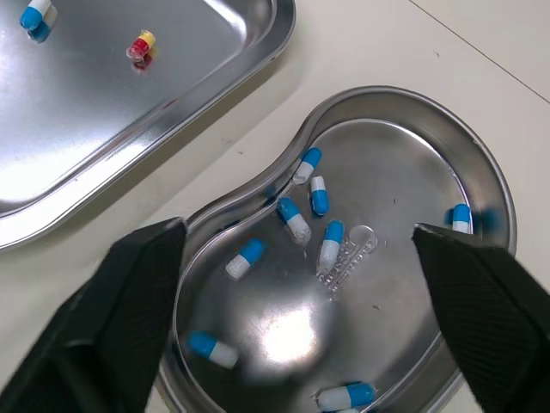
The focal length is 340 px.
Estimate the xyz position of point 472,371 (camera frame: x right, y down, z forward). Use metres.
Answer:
(0.044, 0.036, 0.074)

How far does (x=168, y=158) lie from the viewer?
0.545ft

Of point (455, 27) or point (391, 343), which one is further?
point (455, 27)

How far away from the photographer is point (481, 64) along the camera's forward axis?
0.223m

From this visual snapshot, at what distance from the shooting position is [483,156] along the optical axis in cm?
17.3

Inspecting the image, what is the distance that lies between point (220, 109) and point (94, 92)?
0.221 feet

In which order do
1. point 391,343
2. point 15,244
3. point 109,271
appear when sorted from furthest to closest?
point 391,343 > point 15,244 > point 109,271

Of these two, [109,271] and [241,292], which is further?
[241,292]

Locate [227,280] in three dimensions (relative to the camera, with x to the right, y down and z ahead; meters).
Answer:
(-0.021, 0.031, 0.148)

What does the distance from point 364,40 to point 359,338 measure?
180 mm

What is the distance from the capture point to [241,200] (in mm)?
138

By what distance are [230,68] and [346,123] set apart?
0.219ft

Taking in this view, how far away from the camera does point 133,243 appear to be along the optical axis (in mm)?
74

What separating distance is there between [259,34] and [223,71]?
5.1 cm

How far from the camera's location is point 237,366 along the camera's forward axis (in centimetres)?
13.6

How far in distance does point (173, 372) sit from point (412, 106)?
6.60 inches

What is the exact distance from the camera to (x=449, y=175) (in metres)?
0.186

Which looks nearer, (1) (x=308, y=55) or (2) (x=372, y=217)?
(2) (x=372, y=217)

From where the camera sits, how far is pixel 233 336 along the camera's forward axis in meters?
0.141

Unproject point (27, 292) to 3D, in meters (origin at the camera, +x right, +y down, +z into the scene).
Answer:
(-0.105, 0.035, 0.140)

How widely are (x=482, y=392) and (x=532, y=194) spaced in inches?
6.61

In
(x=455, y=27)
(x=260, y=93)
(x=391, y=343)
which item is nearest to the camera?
(x=391, y=343)

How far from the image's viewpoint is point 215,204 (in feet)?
0.445
